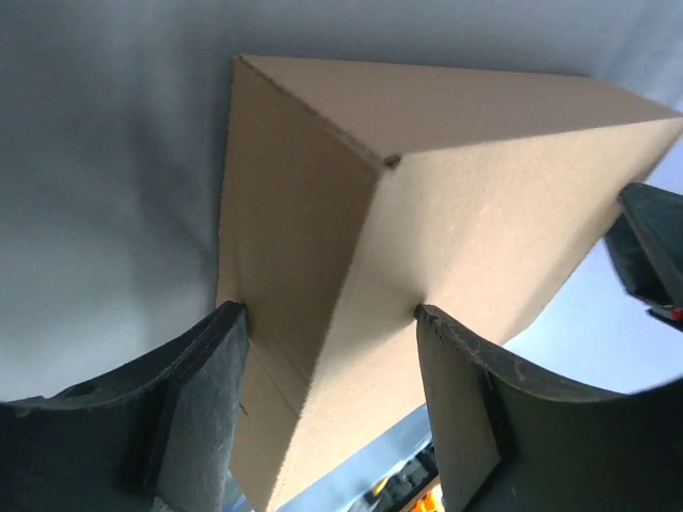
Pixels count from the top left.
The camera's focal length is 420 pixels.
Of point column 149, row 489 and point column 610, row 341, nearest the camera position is point column 149, row 489.
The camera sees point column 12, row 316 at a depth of 4 inches.
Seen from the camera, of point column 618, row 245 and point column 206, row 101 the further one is point column 618, row 245.
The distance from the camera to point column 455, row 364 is 4 inches.
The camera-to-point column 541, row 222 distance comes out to 7 inches.
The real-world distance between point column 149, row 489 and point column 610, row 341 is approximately 30 inches.
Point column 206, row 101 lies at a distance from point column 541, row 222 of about 5 inches.
